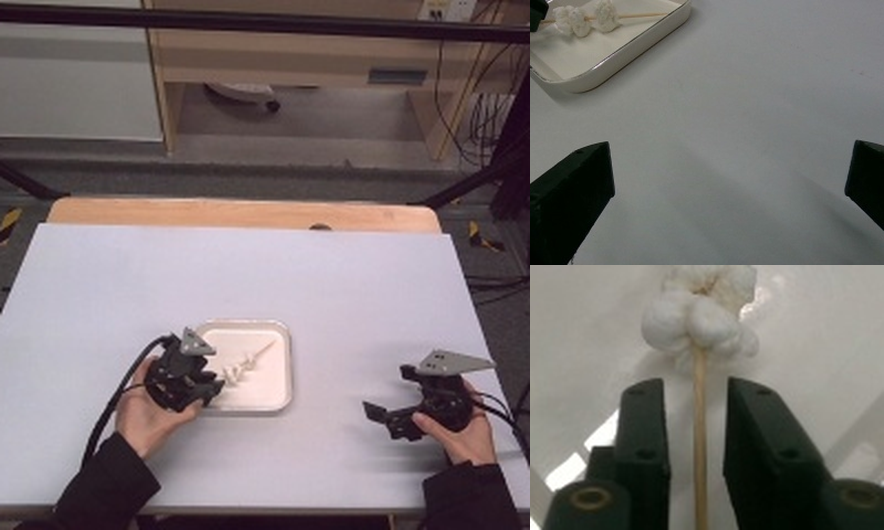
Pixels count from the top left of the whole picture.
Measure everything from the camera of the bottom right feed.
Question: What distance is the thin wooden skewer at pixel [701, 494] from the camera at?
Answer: 4.1 in.

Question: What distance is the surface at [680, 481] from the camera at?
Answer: 4.7 in.

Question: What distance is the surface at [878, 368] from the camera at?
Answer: 5.7 in.

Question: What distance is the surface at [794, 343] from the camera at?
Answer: 5.6 in.

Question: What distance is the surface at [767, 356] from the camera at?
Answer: 5.4 in.

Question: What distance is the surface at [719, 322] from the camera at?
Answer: 3.9 in.

